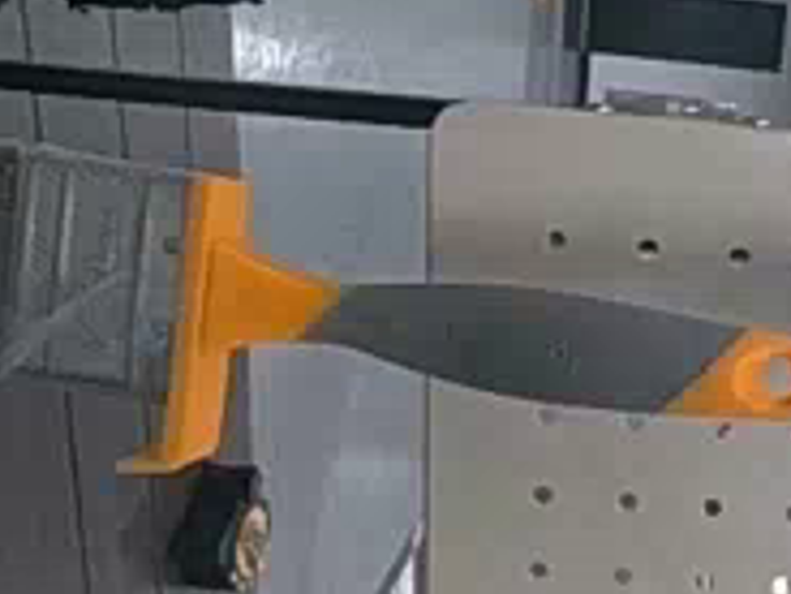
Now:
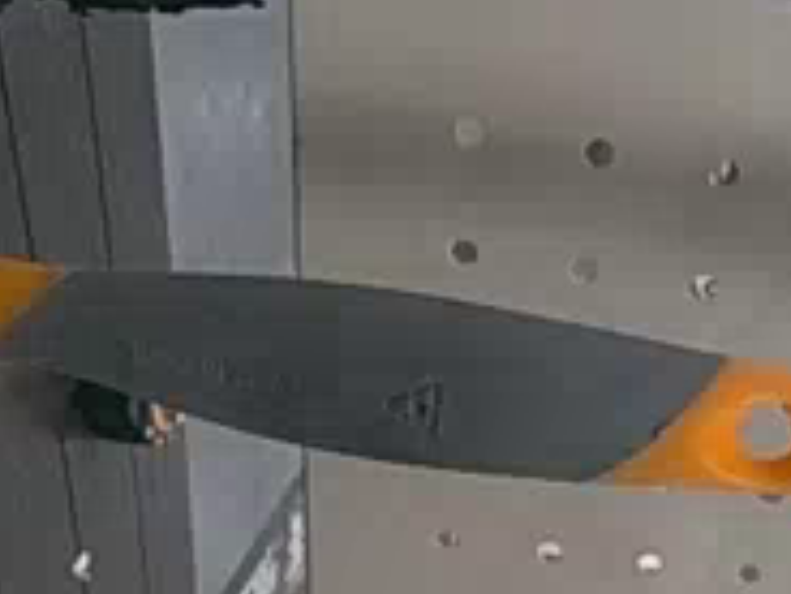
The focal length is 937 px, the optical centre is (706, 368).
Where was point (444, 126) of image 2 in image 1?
[536, 235]
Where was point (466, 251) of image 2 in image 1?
hidden
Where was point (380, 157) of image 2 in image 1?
[490, 262]
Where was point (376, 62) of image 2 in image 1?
[488, 195]
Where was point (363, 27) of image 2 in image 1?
[479, 172]
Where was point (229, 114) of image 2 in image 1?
hidden
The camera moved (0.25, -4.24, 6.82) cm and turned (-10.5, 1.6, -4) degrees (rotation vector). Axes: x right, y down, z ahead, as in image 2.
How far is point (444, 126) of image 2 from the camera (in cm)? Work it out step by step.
In image 1: (536, 235)
Lens distortion: small
Corrected for the turn = (536, 235) rotated by (10.5, -1.6, 4) degrees = (517, 39)
Disparity in y = 39 - 126 = -87 px
Pixels from centre = 39 - 368 = -329 px
Depth = (focal length · move down - pixels from centre · move ahead) / disparity = (937 · (-4.24) - (-329) · 6.82) / (-87) = (-3972.88 - (-2243.78)) / (-87) = -1729.1 / (-87) = 19.9 cm
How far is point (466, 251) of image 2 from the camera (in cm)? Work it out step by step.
In image 1: hidden, so can't triangulate
Depth by eye ≈ 22.5 cm
